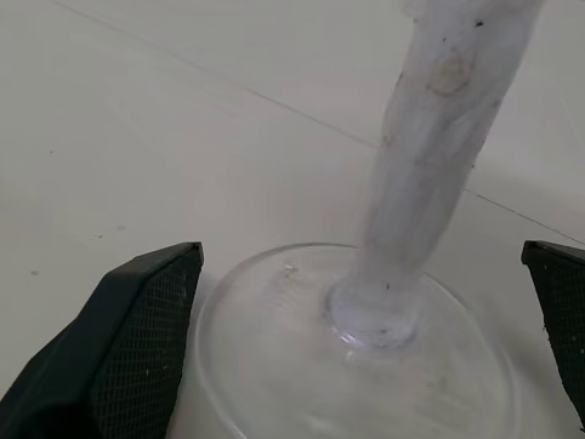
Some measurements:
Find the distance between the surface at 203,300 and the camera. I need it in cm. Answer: Estimated at 10.9 centimetres.
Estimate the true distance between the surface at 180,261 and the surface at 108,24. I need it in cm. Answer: roughly 18.2 centimetres
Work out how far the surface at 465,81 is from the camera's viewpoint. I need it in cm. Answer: Estimated at 6.2 centimetres.
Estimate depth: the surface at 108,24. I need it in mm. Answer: Roughly 225 millimetres.
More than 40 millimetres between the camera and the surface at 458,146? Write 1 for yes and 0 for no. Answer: 1
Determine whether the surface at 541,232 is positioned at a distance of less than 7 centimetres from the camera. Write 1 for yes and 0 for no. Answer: 0
